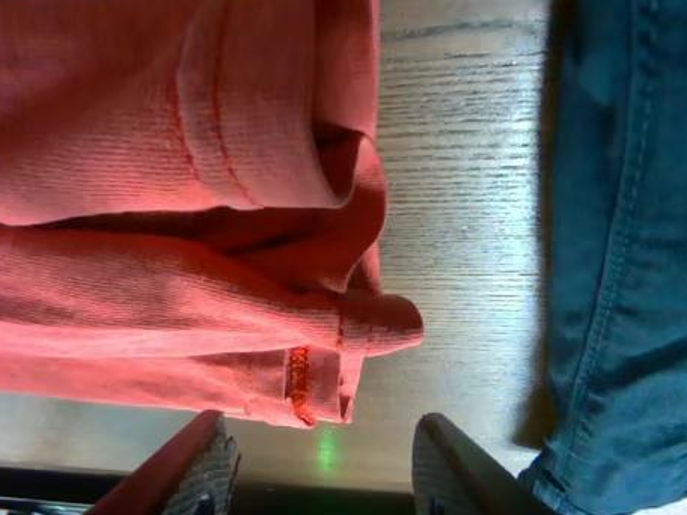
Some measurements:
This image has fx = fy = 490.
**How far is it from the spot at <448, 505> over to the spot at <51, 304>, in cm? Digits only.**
9.5

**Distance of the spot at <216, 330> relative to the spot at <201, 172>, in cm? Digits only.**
4.9

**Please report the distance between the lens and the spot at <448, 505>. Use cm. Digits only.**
7.7

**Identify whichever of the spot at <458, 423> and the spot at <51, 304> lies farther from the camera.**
spot at <458, 423>

